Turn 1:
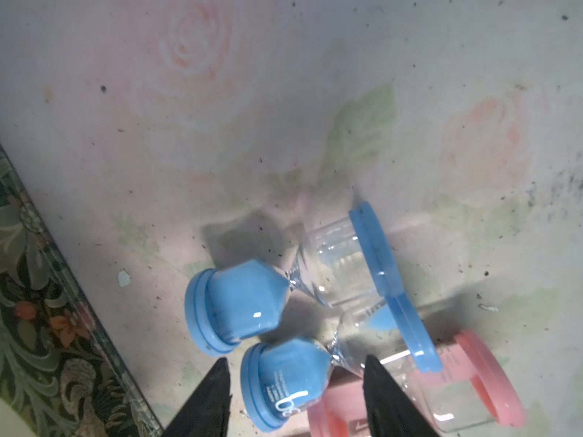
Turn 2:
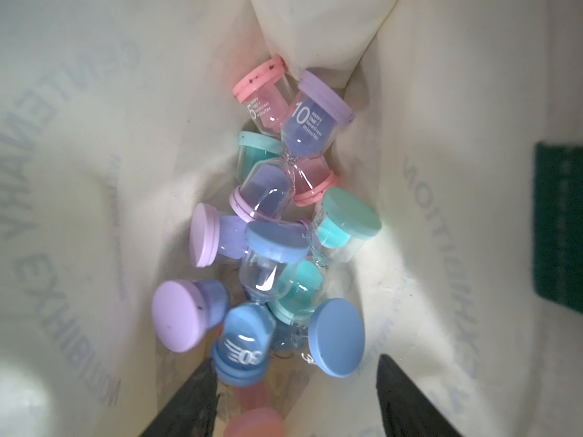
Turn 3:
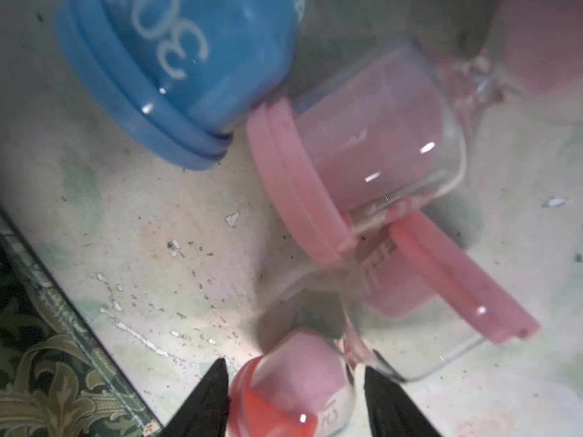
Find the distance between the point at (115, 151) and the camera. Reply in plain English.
0.097 m, roughly.
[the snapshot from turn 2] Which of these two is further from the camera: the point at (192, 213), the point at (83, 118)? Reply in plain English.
The point at (192, 213) is deeper.
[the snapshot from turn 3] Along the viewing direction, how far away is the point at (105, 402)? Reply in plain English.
The camera is 0.143 m from the point at (105, 402).
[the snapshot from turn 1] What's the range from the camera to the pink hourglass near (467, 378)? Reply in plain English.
It's about 0.142 m away.
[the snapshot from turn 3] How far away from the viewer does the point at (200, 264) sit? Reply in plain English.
0.109 m from the camera.
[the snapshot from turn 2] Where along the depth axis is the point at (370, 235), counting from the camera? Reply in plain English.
About 0.145 m from the camera.
